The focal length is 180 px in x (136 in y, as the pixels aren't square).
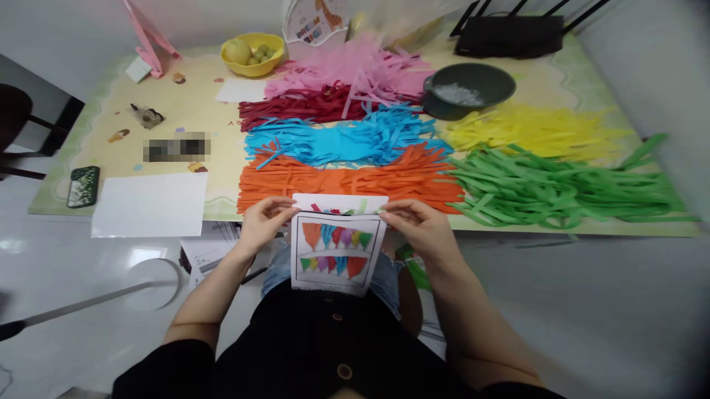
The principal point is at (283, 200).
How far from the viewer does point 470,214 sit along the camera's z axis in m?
0.348

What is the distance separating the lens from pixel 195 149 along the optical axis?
0.479m

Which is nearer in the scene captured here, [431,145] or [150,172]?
[431,145]

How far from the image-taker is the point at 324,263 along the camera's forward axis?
327 millimetres

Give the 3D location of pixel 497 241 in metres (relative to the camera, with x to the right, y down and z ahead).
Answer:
(0.867, 0.222, 0.717)

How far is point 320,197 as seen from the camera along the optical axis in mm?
289

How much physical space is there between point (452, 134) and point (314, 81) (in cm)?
37.3

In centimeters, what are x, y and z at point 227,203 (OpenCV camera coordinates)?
(-13.6, 0.8, 42.0)

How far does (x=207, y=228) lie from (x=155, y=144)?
1.400 ft

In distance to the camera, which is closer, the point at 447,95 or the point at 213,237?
the point at 447,95

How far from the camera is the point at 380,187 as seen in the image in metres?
0.356

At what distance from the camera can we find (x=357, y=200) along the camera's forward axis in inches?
11.04

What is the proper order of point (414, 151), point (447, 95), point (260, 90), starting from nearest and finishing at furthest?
point (414, 151), point (447, 95), point (260, 90)

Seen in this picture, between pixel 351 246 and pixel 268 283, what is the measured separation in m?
0.352

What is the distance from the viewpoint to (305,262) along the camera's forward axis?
1.101ft

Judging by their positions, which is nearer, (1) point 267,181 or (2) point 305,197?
(2) point 305,197

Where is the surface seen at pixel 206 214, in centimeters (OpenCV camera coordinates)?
(-18.6, 4.2, 42.0)

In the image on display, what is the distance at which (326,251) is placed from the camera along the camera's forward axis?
311mm

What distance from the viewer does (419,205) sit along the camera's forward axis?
0.252 metres

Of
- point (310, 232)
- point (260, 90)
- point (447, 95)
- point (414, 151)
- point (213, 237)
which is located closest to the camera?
point (310, 232)

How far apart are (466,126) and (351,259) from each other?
45.1 cm

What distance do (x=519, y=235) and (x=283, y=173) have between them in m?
1.008

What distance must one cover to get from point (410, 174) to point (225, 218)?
411mm
